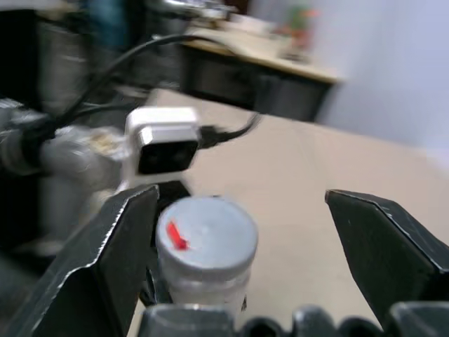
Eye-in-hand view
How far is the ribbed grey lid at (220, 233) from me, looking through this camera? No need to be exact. 13 centimetres.
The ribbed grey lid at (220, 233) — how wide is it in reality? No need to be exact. 5 centimetres.
